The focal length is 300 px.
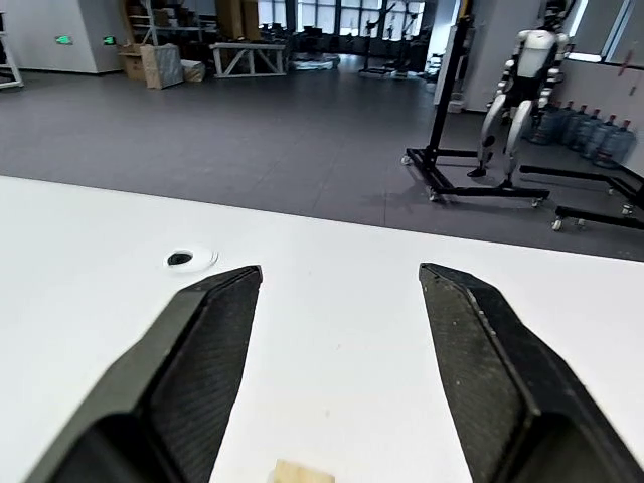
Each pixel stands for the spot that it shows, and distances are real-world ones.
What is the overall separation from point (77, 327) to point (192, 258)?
0.129 m

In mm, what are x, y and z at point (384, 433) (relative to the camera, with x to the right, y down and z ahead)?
(37, 130, 224)

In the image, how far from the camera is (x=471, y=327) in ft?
0.222

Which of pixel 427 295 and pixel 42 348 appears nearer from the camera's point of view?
pixel 427 295

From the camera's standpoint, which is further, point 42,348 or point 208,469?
point 42,348

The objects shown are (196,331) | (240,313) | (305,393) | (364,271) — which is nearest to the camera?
(196,331)

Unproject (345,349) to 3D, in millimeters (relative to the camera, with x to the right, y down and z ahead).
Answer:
(10, 86, 280)

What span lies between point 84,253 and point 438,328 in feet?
1.435

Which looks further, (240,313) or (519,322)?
(240,313)

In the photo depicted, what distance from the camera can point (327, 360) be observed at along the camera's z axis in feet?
0.886

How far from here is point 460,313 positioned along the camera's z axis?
7.3 centimetres

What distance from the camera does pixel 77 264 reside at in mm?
352

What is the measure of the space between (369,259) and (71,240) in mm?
380

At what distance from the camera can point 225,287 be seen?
0.255ft

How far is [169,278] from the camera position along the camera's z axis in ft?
1.125

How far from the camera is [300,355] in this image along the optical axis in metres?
0.272

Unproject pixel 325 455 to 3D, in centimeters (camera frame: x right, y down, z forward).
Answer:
(-0.6, 13.7, 21.0)

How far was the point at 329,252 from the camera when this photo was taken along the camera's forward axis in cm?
40.3

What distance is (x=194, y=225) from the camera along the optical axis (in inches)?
17.06

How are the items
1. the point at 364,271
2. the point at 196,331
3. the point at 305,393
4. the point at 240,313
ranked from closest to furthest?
1. the point at 196,331
2. the point at 240,313
3. the point at 305,393
4. the point at 364,271

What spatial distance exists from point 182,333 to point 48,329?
321mm

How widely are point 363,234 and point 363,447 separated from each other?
282 millimetres
